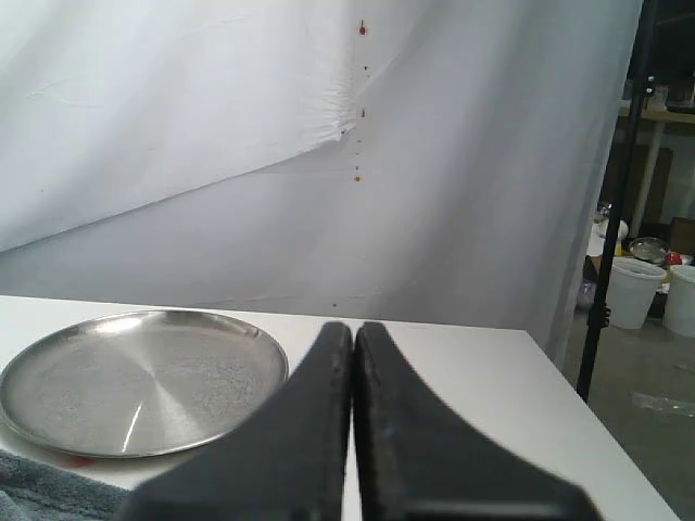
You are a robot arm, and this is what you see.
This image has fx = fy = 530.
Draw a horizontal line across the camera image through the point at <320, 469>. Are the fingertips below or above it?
The fingertips appear above the point at <320, 469> in the camera image.
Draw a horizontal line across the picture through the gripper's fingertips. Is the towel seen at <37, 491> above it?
No.
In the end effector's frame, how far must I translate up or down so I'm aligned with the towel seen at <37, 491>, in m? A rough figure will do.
Shift 0.22 m down.
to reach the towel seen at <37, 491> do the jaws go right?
no
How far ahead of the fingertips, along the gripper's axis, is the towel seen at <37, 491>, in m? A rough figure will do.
Around 0.19 m to go.
